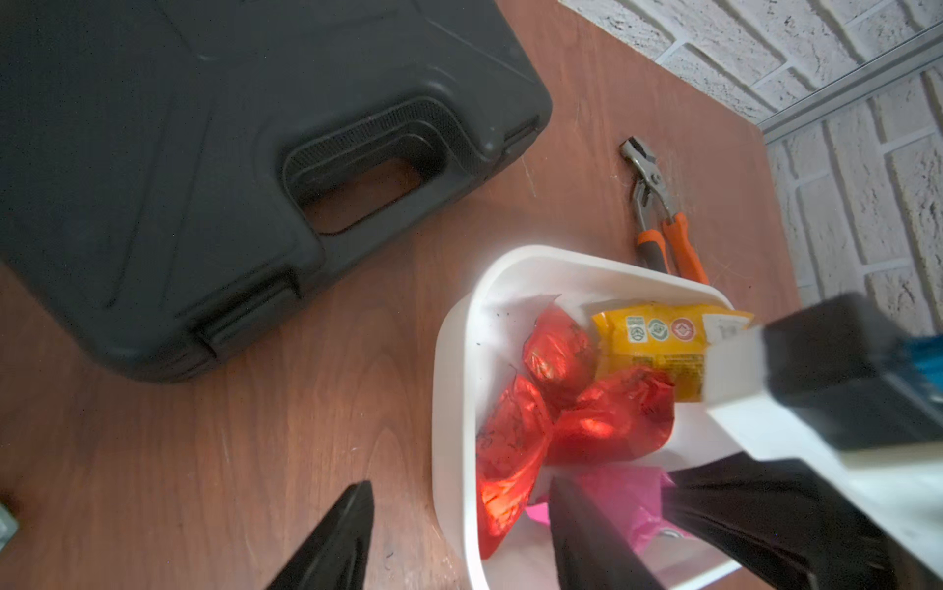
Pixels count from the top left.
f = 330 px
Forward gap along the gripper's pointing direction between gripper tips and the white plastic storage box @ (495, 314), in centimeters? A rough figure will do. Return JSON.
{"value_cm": 13}
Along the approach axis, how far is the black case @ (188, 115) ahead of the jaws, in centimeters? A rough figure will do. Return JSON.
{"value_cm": 6}
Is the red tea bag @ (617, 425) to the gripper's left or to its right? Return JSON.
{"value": "right"}
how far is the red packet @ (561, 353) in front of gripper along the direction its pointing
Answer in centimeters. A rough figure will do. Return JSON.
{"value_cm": 11}
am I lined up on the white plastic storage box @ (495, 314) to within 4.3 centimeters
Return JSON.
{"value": true}
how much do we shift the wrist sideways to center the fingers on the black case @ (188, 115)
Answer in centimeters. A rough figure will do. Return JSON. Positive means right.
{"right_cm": -9}
